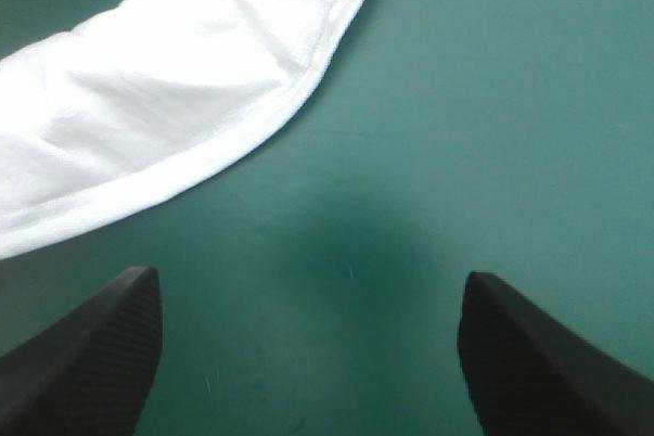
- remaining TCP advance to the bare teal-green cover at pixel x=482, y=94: 5.6 in
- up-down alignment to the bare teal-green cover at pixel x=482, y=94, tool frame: 0.6 in up
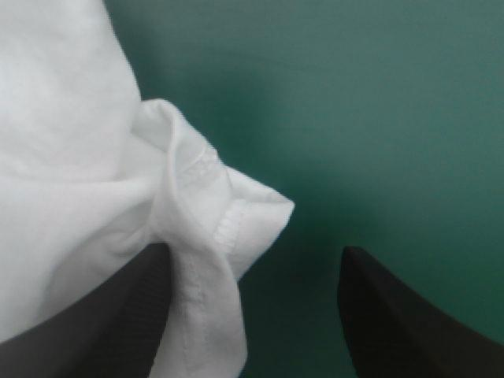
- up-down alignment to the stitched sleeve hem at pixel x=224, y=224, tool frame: 0.7 in up
